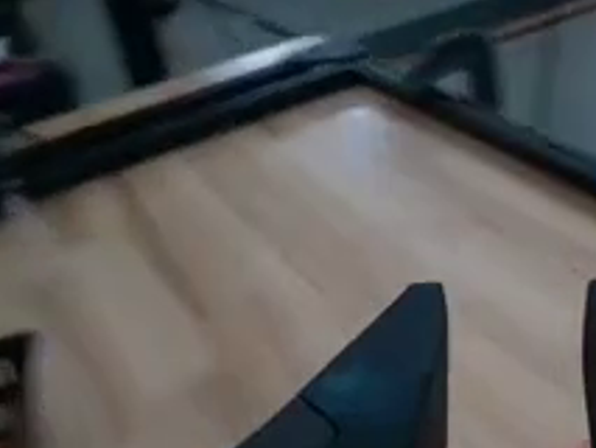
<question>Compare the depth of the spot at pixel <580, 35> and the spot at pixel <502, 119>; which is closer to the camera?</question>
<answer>spot at pixel <502, 119></answer>
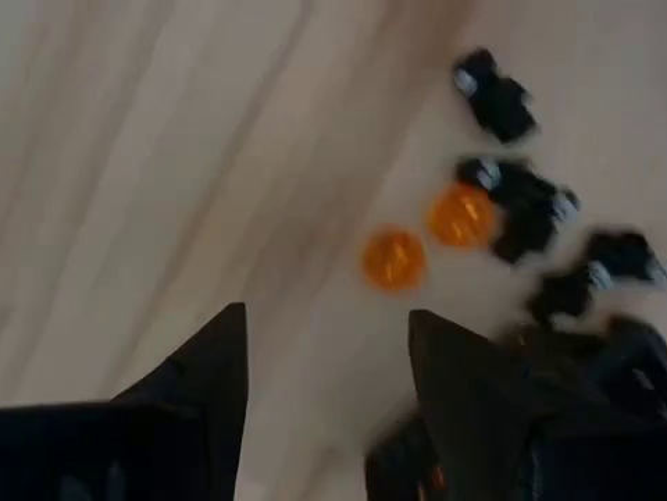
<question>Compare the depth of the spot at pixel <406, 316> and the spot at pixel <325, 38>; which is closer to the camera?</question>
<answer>spot at pixel <325, 38></answer>
